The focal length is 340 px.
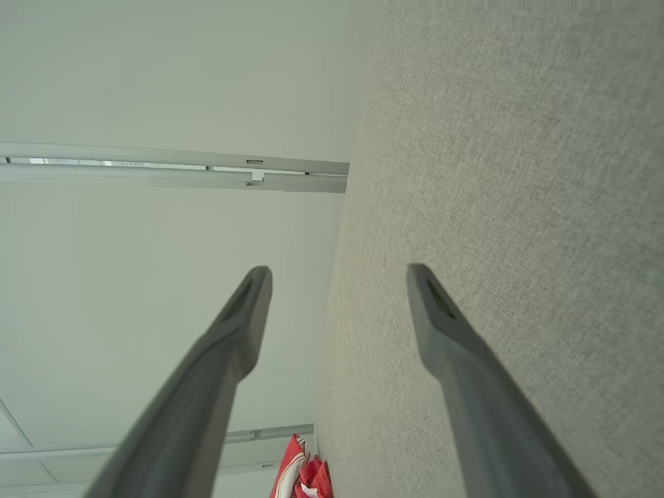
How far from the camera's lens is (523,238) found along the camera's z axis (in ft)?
0.502

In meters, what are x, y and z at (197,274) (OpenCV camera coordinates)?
(-0.343, 0.064, 0.863)

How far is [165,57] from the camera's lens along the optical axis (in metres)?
0.615

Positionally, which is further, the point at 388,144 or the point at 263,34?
the point at 263,34

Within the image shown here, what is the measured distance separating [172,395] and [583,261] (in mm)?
141

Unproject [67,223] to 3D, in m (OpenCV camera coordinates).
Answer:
(-0.586, -0.057, 0.733)

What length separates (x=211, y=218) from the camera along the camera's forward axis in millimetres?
793

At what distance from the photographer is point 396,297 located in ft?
0.886

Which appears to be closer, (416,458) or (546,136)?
(546,136)

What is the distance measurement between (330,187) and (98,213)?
521 mm

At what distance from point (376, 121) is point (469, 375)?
0.291m

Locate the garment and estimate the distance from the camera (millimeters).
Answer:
(303, 474), 539 millimeters

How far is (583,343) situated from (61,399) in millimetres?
1325

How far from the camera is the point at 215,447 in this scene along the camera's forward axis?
0.217 feet

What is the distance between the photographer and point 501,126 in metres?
0.163

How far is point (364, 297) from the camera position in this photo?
0.344 metres

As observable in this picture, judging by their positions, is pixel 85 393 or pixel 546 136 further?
pixel 85 393

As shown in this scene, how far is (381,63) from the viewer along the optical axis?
12.58 inches
